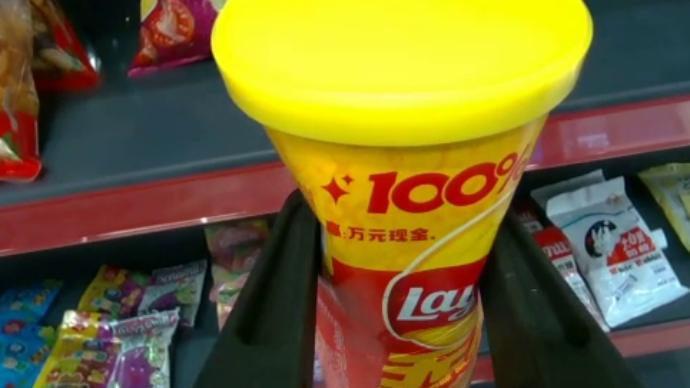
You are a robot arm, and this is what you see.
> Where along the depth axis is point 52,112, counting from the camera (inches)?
Approximately 18.5 in.
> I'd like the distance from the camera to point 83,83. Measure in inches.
It's roughly 19.8 in from the lens.
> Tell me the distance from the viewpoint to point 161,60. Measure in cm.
49.4 cm.
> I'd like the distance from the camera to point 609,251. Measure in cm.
Estimated at 68.9 cm.
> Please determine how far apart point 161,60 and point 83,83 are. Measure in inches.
~3.4 in
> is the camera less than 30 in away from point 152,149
Yes
